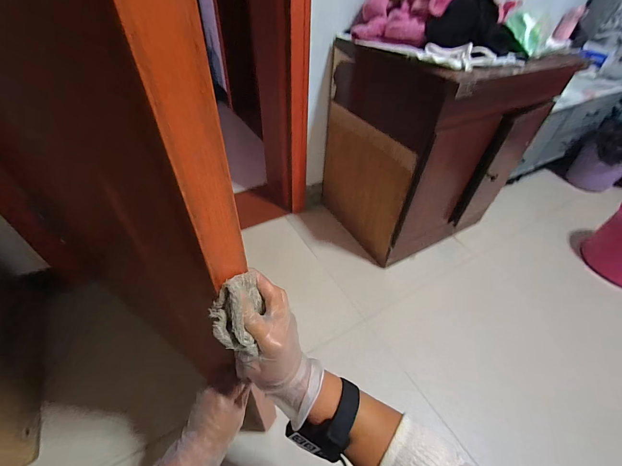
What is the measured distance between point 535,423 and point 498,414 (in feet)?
0.313

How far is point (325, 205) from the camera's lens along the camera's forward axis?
1.398m

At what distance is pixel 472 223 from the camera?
1296 mm

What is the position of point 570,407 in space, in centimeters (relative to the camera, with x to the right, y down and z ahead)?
(57.8, 38.9, 62.2)

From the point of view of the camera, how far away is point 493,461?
0.697m

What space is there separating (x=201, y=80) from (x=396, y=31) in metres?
0.858

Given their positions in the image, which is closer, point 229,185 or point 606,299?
point 229,185

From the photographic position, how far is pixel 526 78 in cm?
75.6

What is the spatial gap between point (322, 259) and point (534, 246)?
101.5 cm

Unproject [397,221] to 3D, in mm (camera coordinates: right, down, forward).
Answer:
(302, -40, 980)

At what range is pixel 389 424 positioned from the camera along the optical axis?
313 millimetres

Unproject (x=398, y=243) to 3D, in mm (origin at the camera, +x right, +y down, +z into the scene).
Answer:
(331, 41, 1063)

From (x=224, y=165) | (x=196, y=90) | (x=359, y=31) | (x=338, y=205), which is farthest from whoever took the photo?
(x=338, y=205)

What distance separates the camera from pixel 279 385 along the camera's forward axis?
0.304m

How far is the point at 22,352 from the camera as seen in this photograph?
71.7cm

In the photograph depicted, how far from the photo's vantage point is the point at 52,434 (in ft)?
2.325

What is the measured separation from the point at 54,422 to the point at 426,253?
133.0 cm

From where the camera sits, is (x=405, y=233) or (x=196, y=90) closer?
(x=196, y=90)

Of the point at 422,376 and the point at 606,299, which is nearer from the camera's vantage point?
the point at 422,376

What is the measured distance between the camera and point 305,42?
2.870 feet

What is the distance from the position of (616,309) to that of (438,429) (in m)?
0.937

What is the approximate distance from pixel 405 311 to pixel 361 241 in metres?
0.344

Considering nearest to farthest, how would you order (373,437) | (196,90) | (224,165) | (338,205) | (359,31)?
1. (196,90)
2. (224,165)
3. (373,437)
4. (359,31)
5. (338,205)
